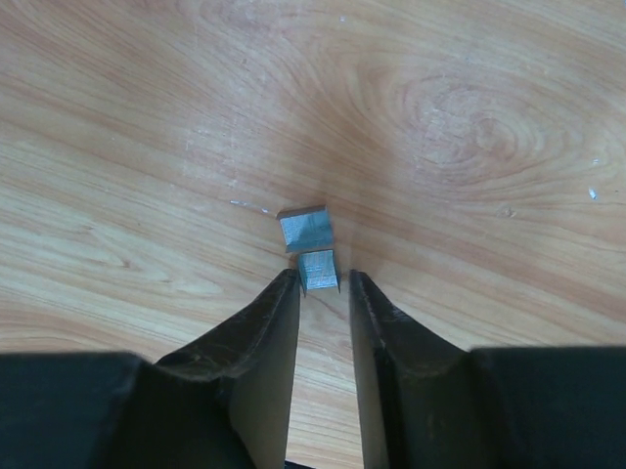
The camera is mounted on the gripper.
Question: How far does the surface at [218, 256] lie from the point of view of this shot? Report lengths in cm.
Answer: 15.0cm or so.

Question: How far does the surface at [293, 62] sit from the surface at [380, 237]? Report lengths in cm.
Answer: Estimated: 6.2cm.

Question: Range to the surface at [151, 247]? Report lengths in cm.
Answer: Looks like 15.0cm.

